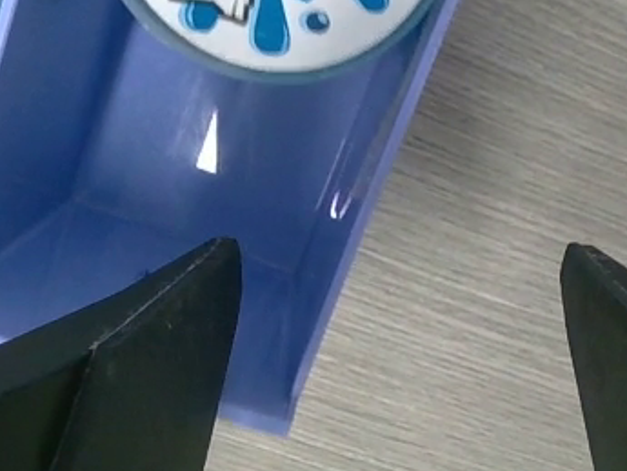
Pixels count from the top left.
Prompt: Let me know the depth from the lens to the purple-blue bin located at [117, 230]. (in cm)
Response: 20.3 cm

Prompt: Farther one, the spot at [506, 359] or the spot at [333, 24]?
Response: The spot at [506, 359]

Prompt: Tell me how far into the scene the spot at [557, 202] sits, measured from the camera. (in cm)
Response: 20.6 cm

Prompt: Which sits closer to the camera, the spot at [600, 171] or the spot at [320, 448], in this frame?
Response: The spot at [600, 171]

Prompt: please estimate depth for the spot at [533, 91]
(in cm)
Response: 19.6 cm

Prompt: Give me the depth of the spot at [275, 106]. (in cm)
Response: 20.0 cm

